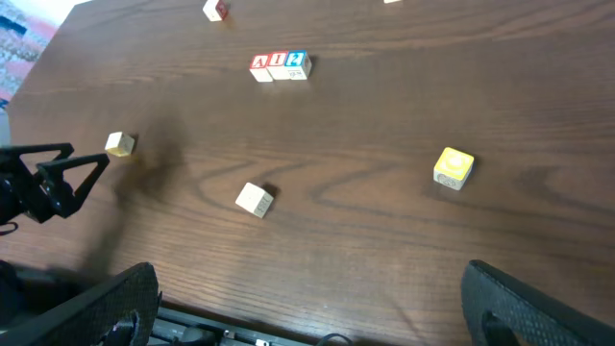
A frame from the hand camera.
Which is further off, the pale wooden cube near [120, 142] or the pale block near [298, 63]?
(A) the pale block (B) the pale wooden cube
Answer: B
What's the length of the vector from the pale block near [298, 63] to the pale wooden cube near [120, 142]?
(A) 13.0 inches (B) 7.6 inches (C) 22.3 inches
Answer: A
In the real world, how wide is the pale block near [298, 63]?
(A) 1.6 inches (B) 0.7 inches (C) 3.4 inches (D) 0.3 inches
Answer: A
